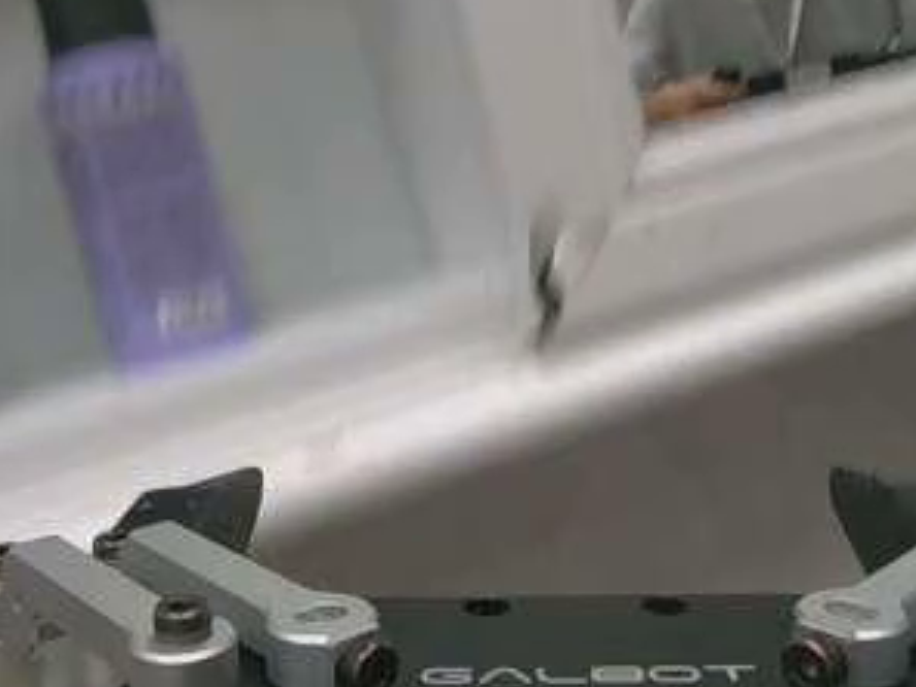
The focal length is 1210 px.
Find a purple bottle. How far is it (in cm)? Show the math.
Position in the image: (119, 109)
Endpoints: (61, 183), (204, 142)
Size in the image = √((204 - 61)² + (183 - 142)²) = 149 px
True size ≈ 4.5 cm
Distance = focal length × true size / size in the image = 1210 × 4.5 / 149 = 36.5 cm
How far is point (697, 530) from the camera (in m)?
0.494
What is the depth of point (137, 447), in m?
0.386
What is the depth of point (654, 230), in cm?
36.3
